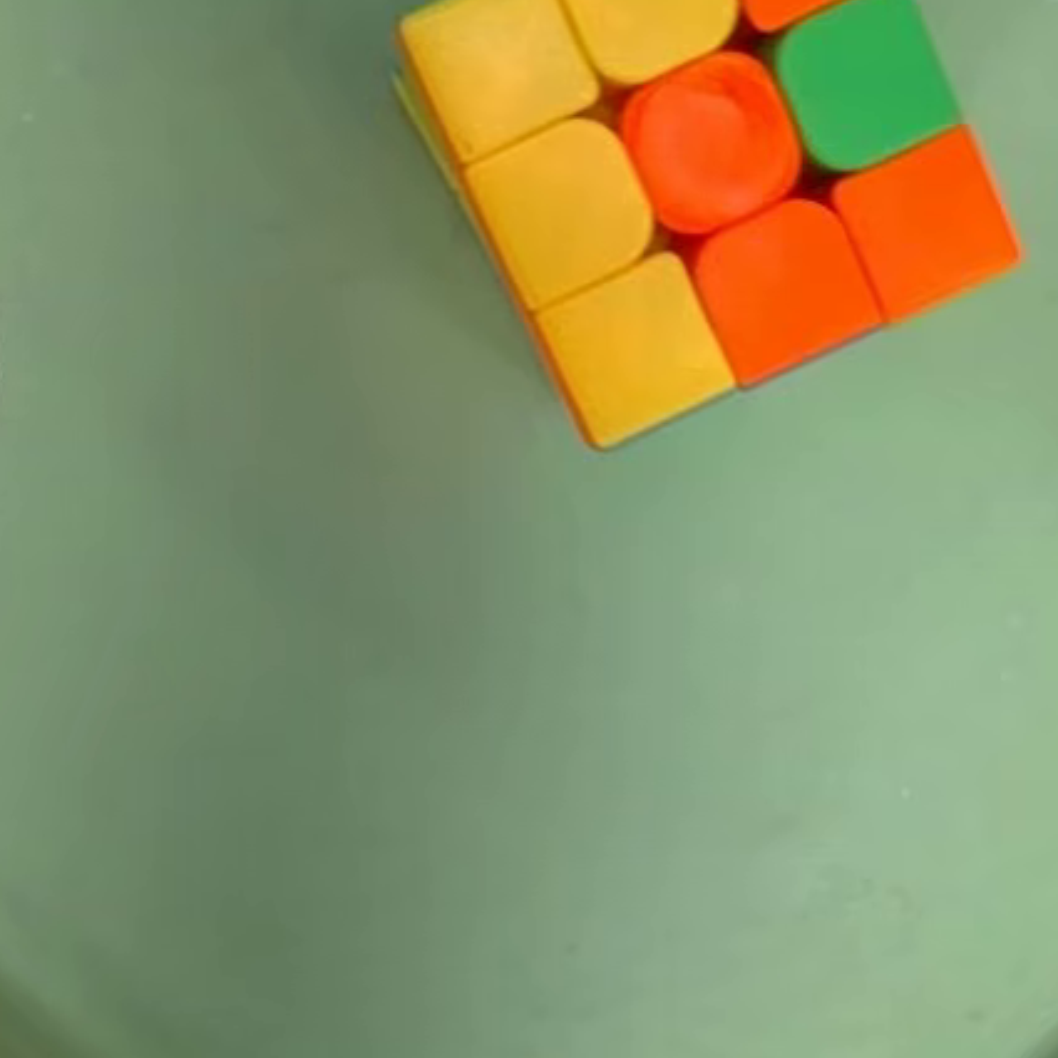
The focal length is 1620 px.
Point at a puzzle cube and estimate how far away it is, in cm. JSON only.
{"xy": [671, 88], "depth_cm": 18.5}
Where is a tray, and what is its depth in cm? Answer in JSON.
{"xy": [572, 845], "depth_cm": 25.3}
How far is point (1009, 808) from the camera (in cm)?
25.4
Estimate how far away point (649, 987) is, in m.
0.26
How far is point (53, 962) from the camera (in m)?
0.25
